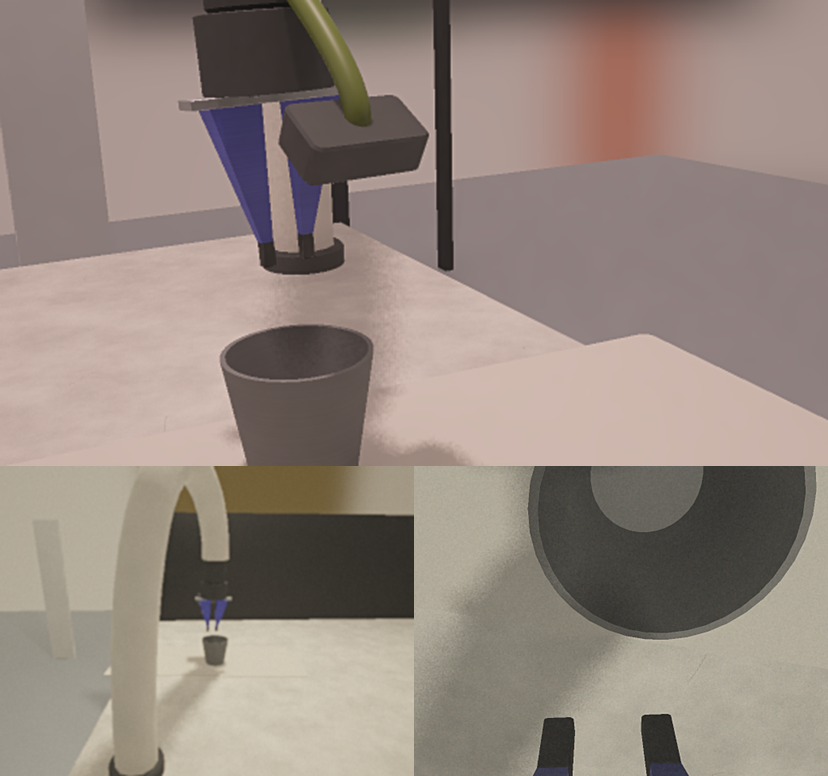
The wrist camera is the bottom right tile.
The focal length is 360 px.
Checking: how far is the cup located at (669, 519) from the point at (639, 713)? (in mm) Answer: Roughly 145 millimetres.
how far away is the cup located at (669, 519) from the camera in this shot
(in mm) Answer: 187 millimetres from the camera.
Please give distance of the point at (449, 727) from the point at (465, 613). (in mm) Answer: That's roughly 107 millimetres.
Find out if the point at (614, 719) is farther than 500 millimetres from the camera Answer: Nope
